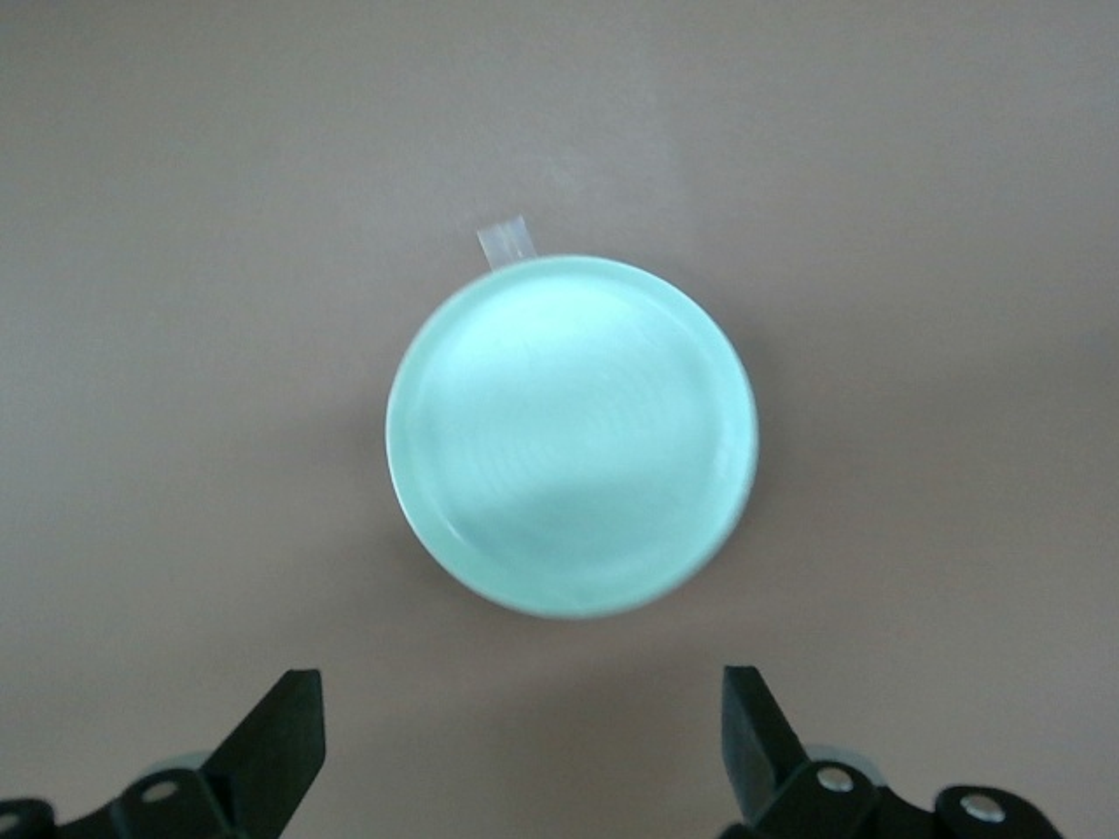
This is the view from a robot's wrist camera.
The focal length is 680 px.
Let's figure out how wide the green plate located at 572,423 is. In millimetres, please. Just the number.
189
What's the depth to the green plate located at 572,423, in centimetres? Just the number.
34.8
